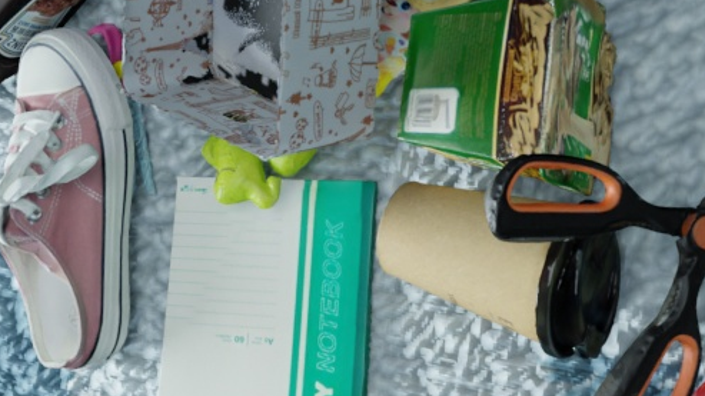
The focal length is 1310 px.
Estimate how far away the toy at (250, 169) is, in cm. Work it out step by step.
Opposite edges: (202, 147), (310, 161)
Real size parallel to the image plane ≈ 7.3 cm
Size in the image = sqrt((310 - 202)^2 + (161 - 147)^2) = 109 px
Depth = focal length * real size / size in the image = 1310 * 7.3 / 109 = 87.7 cm
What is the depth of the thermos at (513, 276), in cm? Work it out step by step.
Opposite edges: (377, 230), (617, 308)
Real size parallel to the image plane ≈ 15.1 cm
Size in the image = sqrt((617 - 377)^2 + (308 - 230)^2) = 252 px
Depth = focal length * real size / size in the image = 1310 * 15.1 / 252 = 78.5 cm
